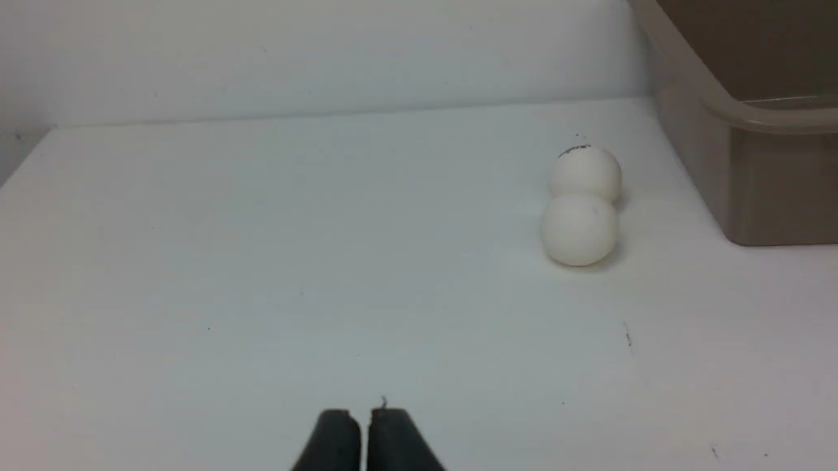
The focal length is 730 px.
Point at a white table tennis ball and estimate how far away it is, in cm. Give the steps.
Pixel: (580, 219)
Edges: (540, 230), (617, 230)
Apparent span = 617 − 540 = 77 px
Physical span ≈ 3.9 cm
Distance from the camera = focal length × physical span ÷ apparent span = 730 × 3.9 ÷ 77 = 37.0 cm
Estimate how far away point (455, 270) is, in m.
0.405
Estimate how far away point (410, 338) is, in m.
0.365
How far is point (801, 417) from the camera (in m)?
0.308
